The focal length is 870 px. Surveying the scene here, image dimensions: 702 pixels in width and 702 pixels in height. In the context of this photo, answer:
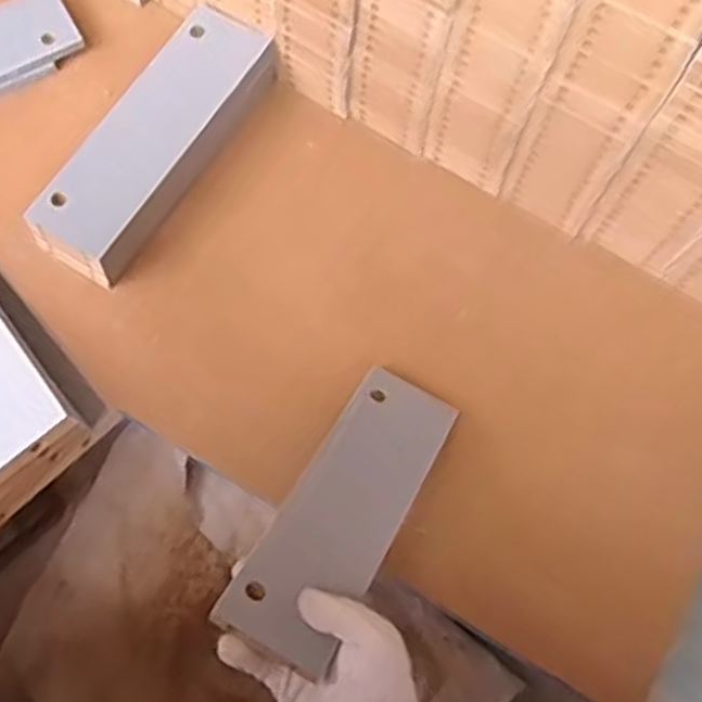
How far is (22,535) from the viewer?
833 millimetres

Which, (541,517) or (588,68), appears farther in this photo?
(541,517)

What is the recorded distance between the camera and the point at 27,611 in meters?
0.808

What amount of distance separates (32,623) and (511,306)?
0.537 m

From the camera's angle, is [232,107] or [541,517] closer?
[541,517]

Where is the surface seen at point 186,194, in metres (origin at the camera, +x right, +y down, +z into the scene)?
(-0.157, -0.149, 0.817)

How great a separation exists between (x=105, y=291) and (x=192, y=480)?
0.209 metres

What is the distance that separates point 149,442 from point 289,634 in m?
0.352

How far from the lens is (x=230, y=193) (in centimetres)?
80.7

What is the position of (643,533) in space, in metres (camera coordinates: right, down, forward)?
(0.239, 0.150, 0.725)

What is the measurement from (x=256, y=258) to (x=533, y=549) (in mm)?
348

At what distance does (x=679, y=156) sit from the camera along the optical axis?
664mm

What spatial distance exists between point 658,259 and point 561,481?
21.1cm

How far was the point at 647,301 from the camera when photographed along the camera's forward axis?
0.799m

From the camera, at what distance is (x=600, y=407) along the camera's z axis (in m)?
0.759

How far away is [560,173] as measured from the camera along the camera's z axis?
75.4cm

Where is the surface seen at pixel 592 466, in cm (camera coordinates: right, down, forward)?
(20.4, 9.8, 74.7)

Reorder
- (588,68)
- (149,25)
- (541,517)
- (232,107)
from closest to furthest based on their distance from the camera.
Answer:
(588,68) → (541,517) → (232,107) → (149,25)

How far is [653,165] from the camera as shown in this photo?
68.6cm

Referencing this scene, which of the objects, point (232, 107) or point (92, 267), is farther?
point (232, 107)

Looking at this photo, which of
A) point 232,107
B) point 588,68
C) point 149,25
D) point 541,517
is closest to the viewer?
point 588,68

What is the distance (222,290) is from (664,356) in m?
0.394

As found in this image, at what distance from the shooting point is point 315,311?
0.768 metres
